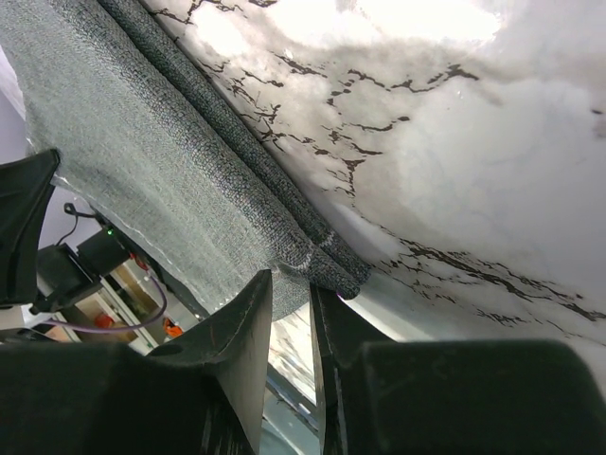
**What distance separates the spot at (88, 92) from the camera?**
Around 19.7 cm

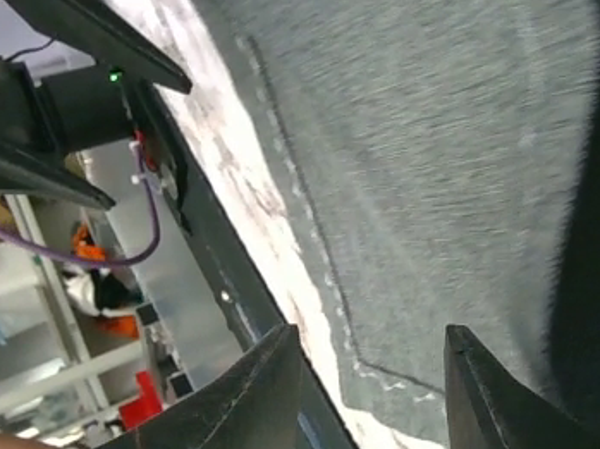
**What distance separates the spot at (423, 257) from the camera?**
Around 22.8 cm

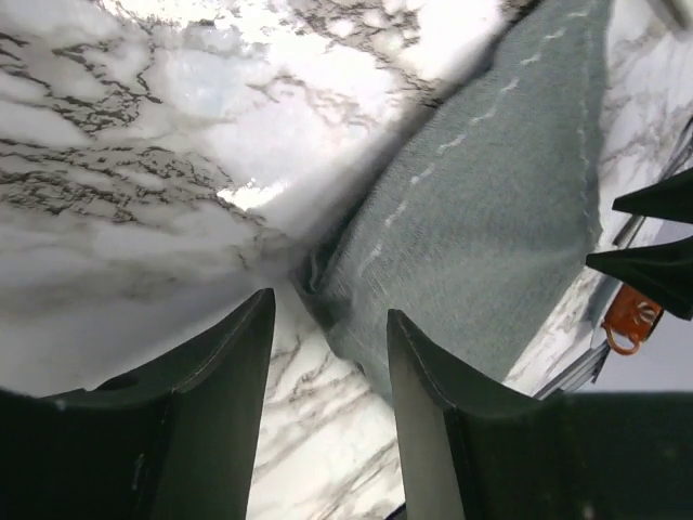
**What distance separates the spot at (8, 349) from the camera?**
Around 10.8 cm

